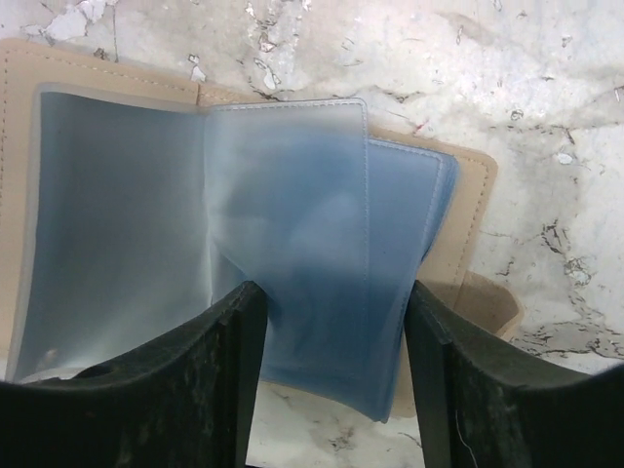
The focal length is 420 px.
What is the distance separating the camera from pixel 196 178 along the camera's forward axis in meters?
0.143

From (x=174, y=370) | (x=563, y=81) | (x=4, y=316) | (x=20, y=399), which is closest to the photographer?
(x=20, y=399)

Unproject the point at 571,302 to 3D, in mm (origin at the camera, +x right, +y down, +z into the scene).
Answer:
(98, 26, 151)

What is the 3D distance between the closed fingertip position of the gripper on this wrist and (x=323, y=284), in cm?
0.8

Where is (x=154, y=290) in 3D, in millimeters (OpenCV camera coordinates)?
(-53, 19, 148)

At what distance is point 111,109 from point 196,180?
3.2 cm

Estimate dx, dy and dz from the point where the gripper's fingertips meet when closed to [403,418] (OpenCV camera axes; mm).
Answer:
(29, 56, 20)

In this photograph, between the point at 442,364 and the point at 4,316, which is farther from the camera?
the point at 4,316

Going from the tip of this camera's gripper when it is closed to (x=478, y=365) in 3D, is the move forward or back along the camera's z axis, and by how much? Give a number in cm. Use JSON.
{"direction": "back", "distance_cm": 7.7}

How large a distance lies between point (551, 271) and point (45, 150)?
16.9 cm

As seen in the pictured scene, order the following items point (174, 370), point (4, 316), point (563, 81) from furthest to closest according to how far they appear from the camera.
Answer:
point (4, 316) > point (563, 81) > point (174, 370)

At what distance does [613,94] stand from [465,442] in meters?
0.130

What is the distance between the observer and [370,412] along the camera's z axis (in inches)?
6.29

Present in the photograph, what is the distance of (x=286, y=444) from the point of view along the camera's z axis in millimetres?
175

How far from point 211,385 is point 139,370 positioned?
0.019 m

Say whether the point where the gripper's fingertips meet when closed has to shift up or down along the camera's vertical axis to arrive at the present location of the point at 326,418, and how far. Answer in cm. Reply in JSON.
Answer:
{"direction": "down", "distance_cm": 5.5}

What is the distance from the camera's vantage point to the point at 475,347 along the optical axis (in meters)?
0.082

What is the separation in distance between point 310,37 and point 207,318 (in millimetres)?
91

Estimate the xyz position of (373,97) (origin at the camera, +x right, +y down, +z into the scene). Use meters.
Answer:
(0.021, -0.045, 0.137)

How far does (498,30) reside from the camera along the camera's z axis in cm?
12.9

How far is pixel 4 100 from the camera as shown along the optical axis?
0.478 ft

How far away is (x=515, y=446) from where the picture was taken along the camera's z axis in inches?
2.02

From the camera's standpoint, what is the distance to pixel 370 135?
0.138m

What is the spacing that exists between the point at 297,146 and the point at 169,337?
0.069 meters

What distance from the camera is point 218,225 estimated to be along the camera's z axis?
145 mm

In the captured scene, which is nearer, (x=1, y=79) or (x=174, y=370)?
(x=174, y=370)
